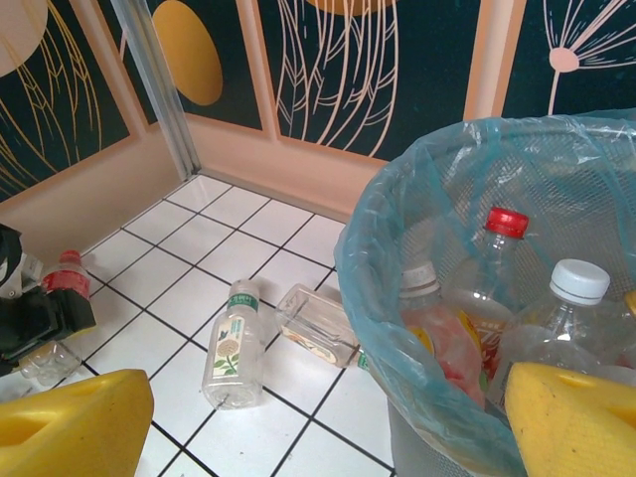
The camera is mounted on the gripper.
**Is the light-blue bag at <559, 169> found to the left or right of the white-capped bottle at <233, 377> in this wrist-cam image?
Options: right | left**
right

**Toward the white-capped bottle at <233, 377>: must the red-capped bottle at <480, 287> shift left or right in the frame?
Options: left | right**
left

**With fingers that open to 100 mm, is the white-capped bottle at <233, 377> narrow enough for the gripper to close around it?
Options: No | Yes**
Yes

**Down or up in the picture: which way must the white-capped bottle at <233, 377> go to end up at the red-capped bottle at <480, 287>?
Options: up | down**
up

